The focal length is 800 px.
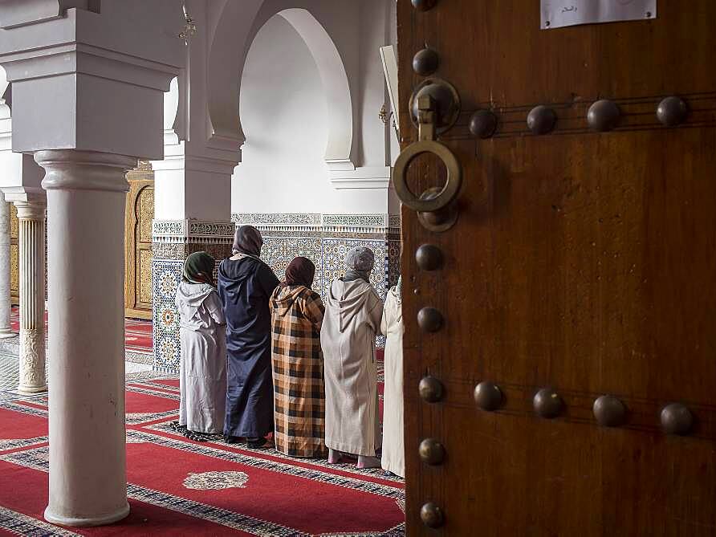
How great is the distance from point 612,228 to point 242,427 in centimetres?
339

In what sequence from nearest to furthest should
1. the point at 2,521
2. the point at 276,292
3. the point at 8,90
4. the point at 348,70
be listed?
the point at 2,521, the point at 276,292, the point at 8,90, the point at 348,70

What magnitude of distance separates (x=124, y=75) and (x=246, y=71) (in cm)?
553

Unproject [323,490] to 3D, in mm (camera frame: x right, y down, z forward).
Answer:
(-143, 931, 3340)

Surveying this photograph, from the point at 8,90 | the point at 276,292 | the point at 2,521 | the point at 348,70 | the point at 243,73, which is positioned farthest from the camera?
the point at 243,73

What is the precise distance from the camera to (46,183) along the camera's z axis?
111 inches

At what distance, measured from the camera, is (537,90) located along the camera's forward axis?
1.03 metres

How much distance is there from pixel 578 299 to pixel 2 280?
777cm

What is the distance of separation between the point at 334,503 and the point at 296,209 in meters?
5.19

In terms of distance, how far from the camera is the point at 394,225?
708 cm

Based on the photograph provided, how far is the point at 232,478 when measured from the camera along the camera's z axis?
3.54 meters

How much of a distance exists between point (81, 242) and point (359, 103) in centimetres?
445

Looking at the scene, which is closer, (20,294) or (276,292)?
(276,292)

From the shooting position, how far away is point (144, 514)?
302cm

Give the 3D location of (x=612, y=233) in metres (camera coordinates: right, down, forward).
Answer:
(0.32, -0.04, 0.99)

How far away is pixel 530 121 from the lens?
1024 millimetres

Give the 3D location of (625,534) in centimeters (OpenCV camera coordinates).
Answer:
(33, 33, 98)

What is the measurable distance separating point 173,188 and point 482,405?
525 centimetres

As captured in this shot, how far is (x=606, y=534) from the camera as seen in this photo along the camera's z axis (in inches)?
39.2

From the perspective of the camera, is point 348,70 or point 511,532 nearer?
point 511,532

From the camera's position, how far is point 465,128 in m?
1.07

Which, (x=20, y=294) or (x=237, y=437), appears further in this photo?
(x=20, y=294)

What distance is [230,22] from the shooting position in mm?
6077
